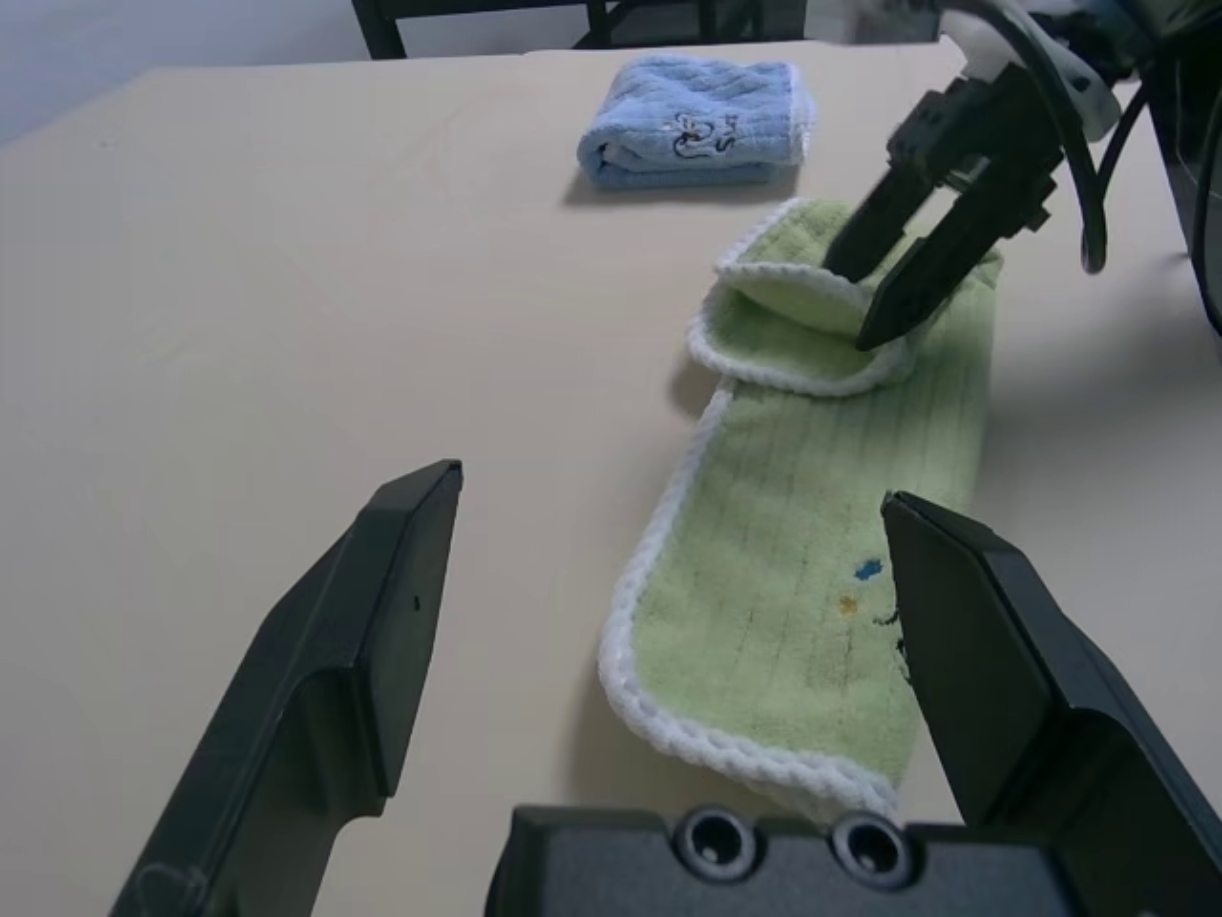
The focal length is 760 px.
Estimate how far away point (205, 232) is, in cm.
52.8
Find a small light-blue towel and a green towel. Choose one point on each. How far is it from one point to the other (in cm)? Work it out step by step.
Small light-blue towel: at (680, 119), depth ≈ 46.6 cm
Green towel: at (753, 654), depth ≈ 25.6 cm
Difference in the image plane ≈ 27.8 cm
Depth difference = 46.6 - 25.6 = 21.0 cm
Straight-line distance = sqrt(difference in the image plane^2 + depth difference^2) = sqrt(27.8^2 + 21.0^2) = 34.8 cm
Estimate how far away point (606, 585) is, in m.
0.296
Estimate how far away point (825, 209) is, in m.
0.415
